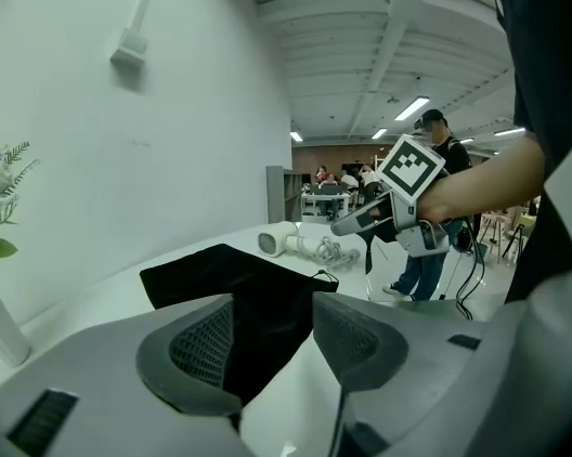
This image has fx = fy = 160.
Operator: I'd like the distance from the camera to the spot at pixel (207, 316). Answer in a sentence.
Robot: The z-distance from the camera to the spot at pixel (207, 316) is 2.8 inches.
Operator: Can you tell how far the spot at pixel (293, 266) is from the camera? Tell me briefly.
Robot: The spot at pixel (293, 266) sits 15.0 inches from the camera.
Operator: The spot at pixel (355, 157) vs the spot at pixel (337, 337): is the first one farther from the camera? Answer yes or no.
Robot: yes
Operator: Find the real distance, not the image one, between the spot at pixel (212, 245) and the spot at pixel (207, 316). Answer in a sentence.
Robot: As the crow flies, the spot at pixel (212, 245) to the spot at pixel (207, 316) is 18.5 inches.
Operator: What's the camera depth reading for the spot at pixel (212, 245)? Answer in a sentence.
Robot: Looking through the camera, the spot at pixel (212, 245) is about 19.6 inches away.
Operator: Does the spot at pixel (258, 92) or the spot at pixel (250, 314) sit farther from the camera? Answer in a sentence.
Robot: Given the spot at pixel (258, 92) and the spot at pixel (250, 314), the farther one from the lens is the spot at pixel (258, 92).
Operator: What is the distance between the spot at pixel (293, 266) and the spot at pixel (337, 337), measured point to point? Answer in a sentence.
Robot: The distance separating the spot at pixel (293, 266) and the spot at pixel (337, 337) is roughly 12.1 inches.
